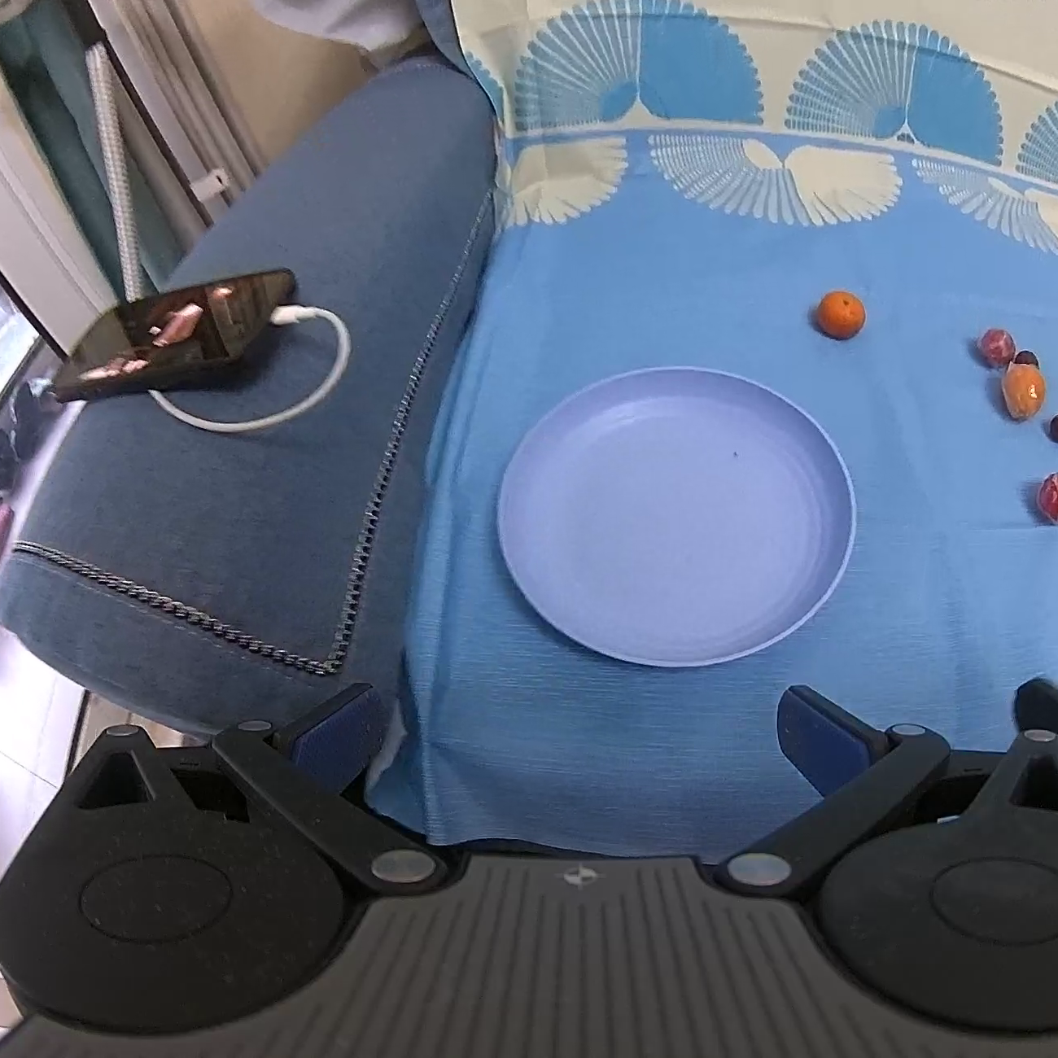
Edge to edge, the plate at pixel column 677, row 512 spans 20.4 cm.
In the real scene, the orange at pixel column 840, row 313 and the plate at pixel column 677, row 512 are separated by 21.6 cm, point to point.
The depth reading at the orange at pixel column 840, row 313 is 41.0 cm.
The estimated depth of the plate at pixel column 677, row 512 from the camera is 35.7 cm.
